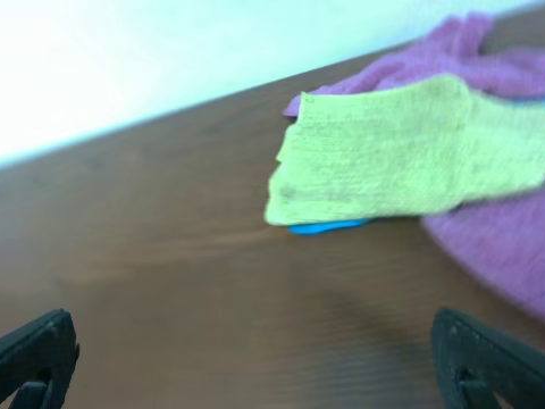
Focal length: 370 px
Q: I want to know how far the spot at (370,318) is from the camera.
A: 27 cm
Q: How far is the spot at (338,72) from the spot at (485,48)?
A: 19 cm
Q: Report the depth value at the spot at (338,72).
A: 57 cm
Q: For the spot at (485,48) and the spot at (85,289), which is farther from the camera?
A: the spot at (485,48)
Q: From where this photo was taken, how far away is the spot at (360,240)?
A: 32 cm
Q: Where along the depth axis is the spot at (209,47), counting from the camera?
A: 58 cm
